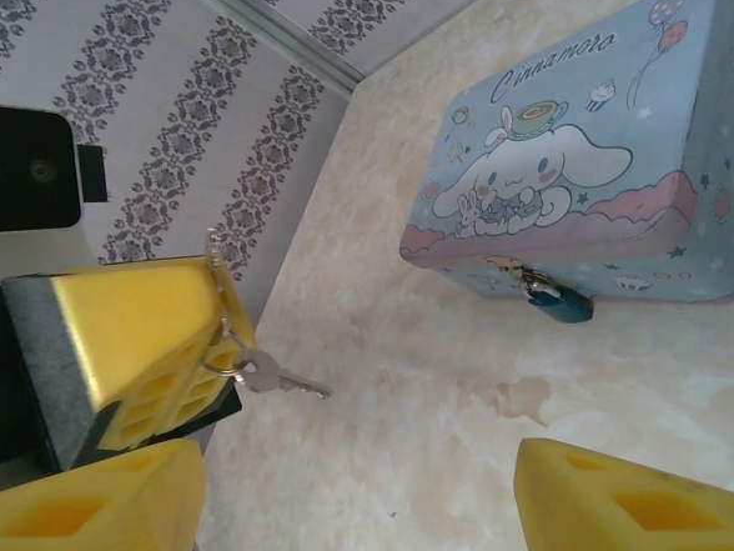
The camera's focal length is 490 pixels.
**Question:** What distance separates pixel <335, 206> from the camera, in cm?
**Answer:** ~67.2 cm

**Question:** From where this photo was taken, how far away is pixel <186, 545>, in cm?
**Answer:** ~8.6 cm

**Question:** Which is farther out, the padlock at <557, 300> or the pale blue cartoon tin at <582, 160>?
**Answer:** the padlock

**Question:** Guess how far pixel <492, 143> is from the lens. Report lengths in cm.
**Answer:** ~28.7 cm

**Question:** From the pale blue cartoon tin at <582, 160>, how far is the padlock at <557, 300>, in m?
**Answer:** ~0.078 m

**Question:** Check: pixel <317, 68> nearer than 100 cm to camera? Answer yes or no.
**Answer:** yes

